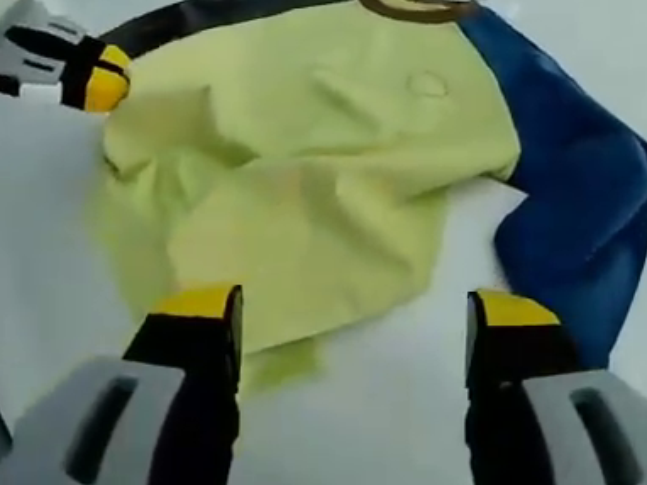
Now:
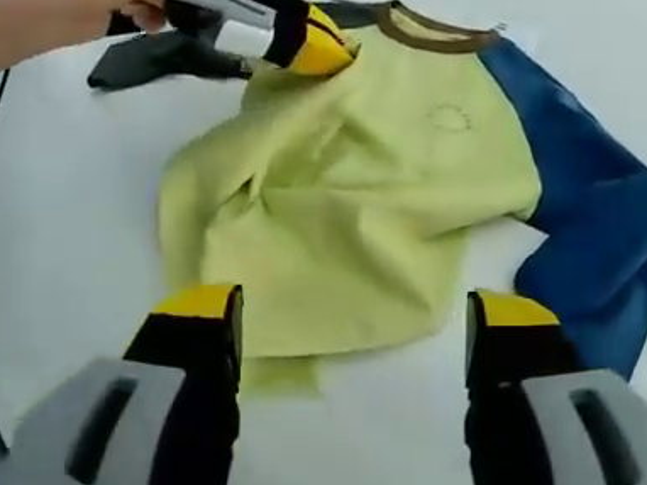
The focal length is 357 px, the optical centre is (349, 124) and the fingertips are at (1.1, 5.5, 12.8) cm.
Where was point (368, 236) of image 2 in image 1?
[347, 201]
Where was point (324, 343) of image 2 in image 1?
[312, 321]
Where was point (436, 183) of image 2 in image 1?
[413, 147]
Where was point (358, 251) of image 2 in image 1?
[337, 216]
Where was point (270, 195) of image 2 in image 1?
[250, 165]
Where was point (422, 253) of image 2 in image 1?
[401, 215]
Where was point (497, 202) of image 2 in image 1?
[475, 163]
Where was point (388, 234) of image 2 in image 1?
[367, 198]
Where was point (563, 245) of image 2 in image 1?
[543, 204]
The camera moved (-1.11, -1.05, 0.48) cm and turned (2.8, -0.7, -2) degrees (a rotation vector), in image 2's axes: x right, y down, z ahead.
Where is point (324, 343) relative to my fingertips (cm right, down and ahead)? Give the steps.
Same point in image 1: (312, 321)
Lens distortion: too large to triangulate
Estimated depth ≈ 15.2 cm
Right of the camera ≈ -1.2 cm
Down from the camera ≈ 10.8 cm
Offset = (right, down, depth) - fingertips = (-1.2, 10.8, 15.2) - (1.1, 5.5, 12.8) = (-2.3, 5.3, 2.4) cm
Between the fingers? no
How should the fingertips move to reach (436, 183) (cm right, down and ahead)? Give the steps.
Same point in image 1: (413, 147)
Lens distortion: too large to triangulate
Estimated depth ≈ 20.8 cm
Right of the camera ≈ 5.2 cm
Down from the camera ≈ 3.6 cm
Offset = (right, down, depth) - fingertips = (5.2, 3.6, 20.8) - (1.1, 5.5, 12.8) = (4.1, -1.9, 8.0) cm
Between the fingers? no
